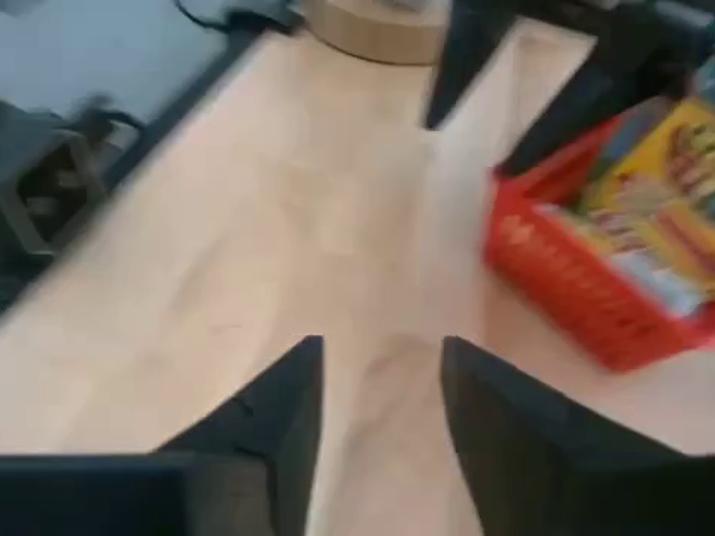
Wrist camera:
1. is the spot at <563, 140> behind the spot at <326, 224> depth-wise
Nope
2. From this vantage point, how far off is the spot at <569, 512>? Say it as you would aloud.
Sixty-one millimetres
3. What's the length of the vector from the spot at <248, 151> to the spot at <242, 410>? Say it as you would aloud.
Two hundred forty-three millimetres
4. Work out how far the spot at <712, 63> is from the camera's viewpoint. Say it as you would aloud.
One hundred seventy-eight millimetres
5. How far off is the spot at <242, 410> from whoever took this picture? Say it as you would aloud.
Sixty-nine millimetres
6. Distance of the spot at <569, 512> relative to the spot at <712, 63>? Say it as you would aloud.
One hundred eighty-seven millimetres
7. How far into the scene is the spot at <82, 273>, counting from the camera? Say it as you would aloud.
Two hundred eighteen millimetres
